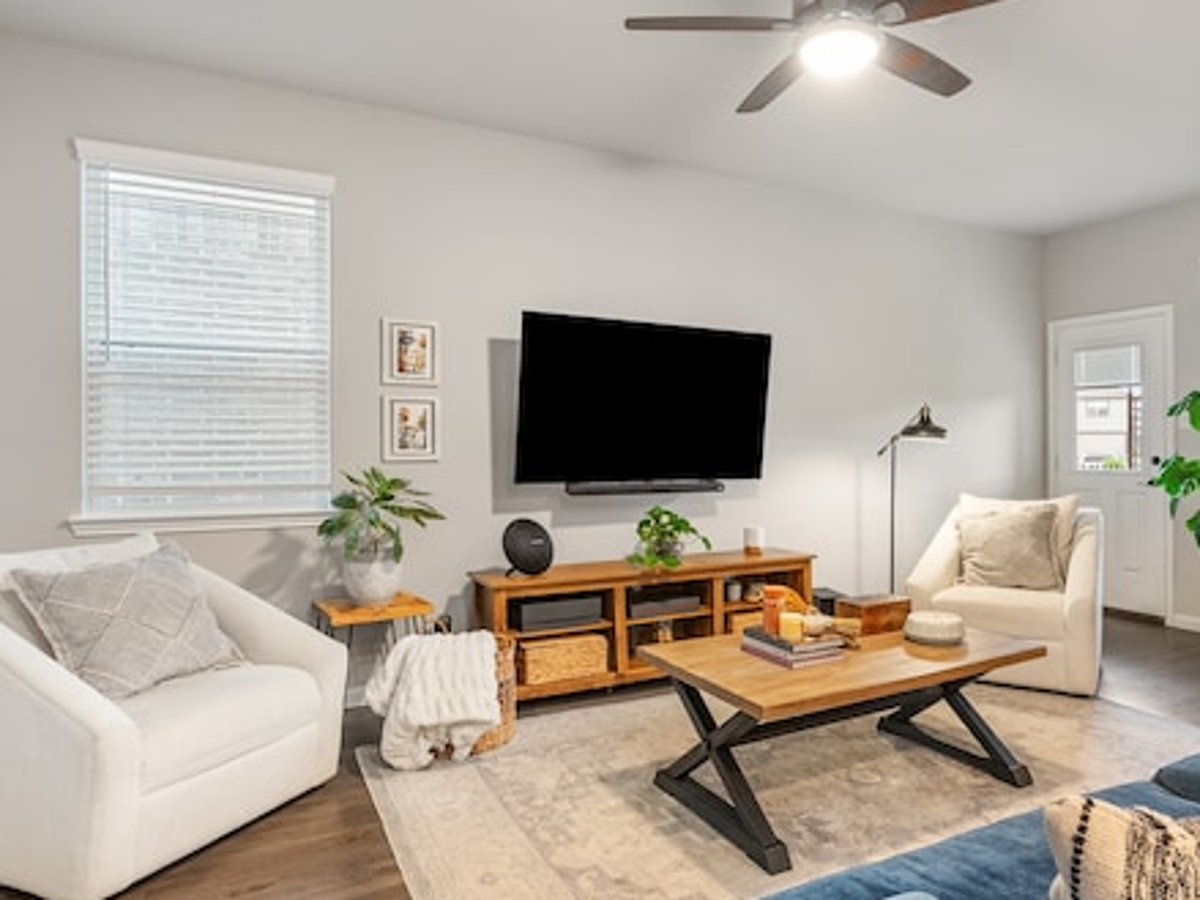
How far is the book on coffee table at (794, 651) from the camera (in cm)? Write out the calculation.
Endpoints: (742, 637), (847, 650)
True span ≈ 34.9 cm
Span in pixels = sqrt((847 - 742)^2 + (650 - 637)^2) = 106 px
Focal length ≈ 830 px
Distance from the camera = focal length * true span / span in pixels = 830 * 34.9 / 106 = 273.3 cm
